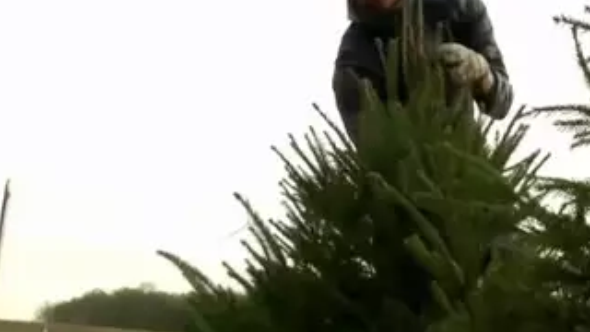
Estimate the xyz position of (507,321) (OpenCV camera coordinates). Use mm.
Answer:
(516, 377, 3345)

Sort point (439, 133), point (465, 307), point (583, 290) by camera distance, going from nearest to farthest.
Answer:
point (583, 290) < point (465, 307) < point (439, 133)

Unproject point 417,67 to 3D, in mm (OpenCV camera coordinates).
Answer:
(443, -356, 5028)

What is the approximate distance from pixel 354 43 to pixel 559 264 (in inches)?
94.2

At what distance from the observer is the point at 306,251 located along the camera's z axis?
15.4ft

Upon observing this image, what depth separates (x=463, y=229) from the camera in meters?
4.06

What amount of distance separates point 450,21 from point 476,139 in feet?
2.35

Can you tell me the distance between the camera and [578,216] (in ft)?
10.5

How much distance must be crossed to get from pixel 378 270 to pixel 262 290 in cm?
41

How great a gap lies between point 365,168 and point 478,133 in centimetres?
47

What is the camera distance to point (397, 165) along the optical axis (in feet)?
14.9

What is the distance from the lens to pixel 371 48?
5.45 meters

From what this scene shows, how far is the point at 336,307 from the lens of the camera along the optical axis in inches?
180

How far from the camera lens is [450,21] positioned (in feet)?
17.6

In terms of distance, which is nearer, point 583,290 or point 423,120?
point 583,290

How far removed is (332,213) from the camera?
4.67 meters

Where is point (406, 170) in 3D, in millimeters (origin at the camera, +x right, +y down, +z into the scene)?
(350, 14, 4359)

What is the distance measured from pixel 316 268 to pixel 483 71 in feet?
3.24

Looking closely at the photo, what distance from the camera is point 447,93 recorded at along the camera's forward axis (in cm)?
513

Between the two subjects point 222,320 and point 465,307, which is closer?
point 465,307

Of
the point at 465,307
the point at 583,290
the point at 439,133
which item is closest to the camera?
the point at 583,290

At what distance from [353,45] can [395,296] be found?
1279mm
